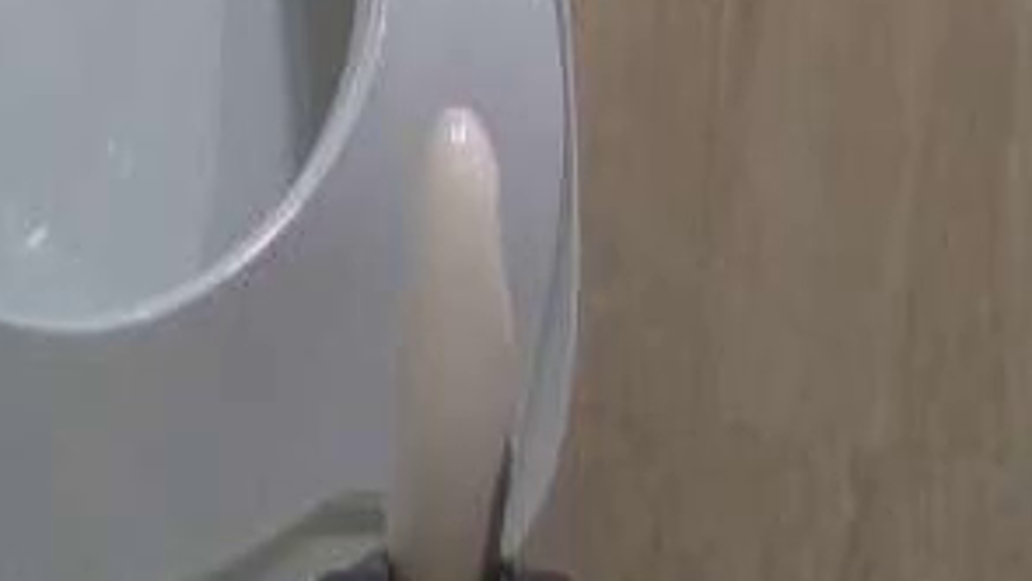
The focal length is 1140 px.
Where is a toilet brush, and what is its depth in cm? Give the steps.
Position in the image: (449, 372)
Opposite edges: (396, 416), (515, 426)
Size in the image = sqrt((515 - 396)**2 + (426 - 416)**2) = 119 px
Actual size ~ 2.0 cm
Distance = focal length * actual size / size in the image = 1140 * 2.0 / 119 = 19.2 cm
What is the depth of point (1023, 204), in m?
0.579
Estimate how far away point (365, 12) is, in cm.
34.9
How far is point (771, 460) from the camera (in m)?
0.666
